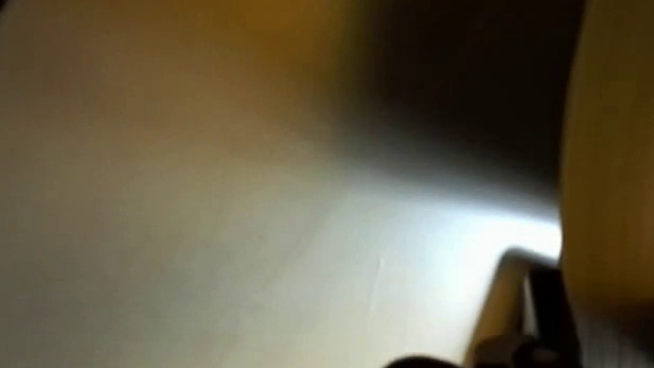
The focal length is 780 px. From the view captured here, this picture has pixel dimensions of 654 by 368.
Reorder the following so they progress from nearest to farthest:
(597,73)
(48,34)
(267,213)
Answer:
(597,73)
(48,34)
(267,213)

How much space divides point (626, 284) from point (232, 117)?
0.121 metres

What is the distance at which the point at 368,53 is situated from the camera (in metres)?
0.222

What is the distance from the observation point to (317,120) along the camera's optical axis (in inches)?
8.85

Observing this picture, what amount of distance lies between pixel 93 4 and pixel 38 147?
39mm

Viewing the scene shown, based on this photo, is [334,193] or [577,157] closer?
[577,157]

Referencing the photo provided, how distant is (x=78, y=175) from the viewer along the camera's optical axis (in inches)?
8.58

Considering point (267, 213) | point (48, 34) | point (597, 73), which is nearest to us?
point (597, 73)

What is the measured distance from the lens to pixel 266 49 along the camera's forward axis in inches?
8.54

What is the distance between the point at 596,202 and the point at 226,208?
0.120m

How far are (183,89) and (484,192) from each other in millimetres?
92

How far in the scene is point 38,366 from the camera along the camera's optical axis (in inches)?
9.10

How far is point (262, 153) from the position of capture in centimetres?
22.5

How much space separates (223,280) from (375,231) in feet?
0.153

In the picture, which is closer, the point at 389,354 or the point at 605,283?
the point at 605,283

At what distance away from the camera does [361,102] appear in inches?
8.88

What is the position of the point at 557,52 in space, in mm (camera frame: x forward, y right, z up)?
(231, 69, 40)

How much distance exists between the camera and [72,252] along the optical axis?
0.224 metres

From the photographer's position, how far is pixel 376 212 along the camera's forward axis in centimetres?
23.6

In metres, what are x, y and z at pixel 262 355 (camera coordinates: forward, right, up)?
(0.243, -0.019, -0.053)

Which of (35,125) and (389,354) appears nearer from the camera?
(35,125)

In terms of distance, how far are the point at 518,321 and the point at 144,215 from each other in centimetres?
12.3

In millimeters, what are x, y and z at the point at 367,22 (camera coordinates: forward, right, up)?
(219, 12, 44)
